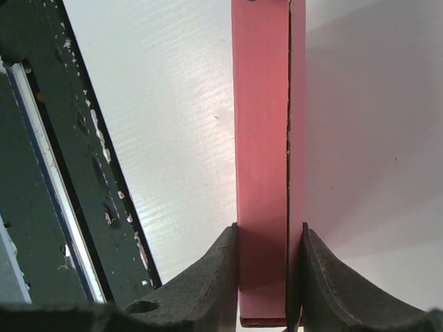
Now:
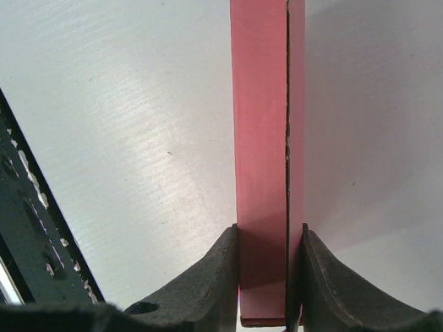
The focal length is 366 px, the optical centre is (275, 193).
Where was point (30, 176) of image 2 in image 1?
[98, 133]
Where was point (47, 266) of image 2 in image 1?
[106, 215]
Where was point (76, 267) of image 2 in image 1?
[129, 218]
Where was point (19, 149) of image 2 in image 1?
[92, 108]
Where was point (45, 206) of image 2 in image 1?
[108, 161]
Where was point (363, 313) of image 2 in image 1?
on the gripper
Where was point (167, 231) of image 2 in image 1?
[209, 192]
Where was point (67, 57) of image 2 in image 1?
[135, 25]
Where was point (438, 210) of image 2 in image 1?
out of view
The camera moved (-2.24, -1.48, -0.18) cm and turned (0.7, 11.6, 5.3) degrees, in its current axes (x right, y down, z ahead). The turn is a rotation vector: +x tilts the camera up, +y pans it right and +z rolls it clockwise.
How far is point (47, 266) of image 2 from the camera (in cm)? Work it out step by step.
Match in image 1: (106, 215)
Lens distortion: small
Without the rotation = (106, 215) rotated by (-0.7, -11.6, -5.3) degrees = (9, 244)
Disparity in x = 9 - 47 = -38 px
Pixels from centre = 9 - 275 = -266 px
Depth = (focal length * move right - pixels from centre * move ahead) / disparity = (366 * (-2.24) - (-266) * (-0.18)) / (-38) = (-819.84 - 47.88) / (-38) = -867.72 / (-38) = 22.8 cm
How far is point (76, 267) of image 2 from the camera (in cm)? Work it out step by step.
Match in image 1: (129, 218)
Lens distortion: small
Without the rotation = (129, 218) rotated by (-0.7, -11.6, -5.3) degrees = (38, 244)
Disparity in x = 38 - 76 = -38 px
Pixels from centre = 38 - 275 = -237 px
Depth = (focal length * move right - pixels from centre * move ahead) / disparity = (366 * (-2.24) - (-237) * (-0.18)) / (-38) = (-819.84 - 42.66) / (-38) = -862.5 / (-38) = 22.7 cm
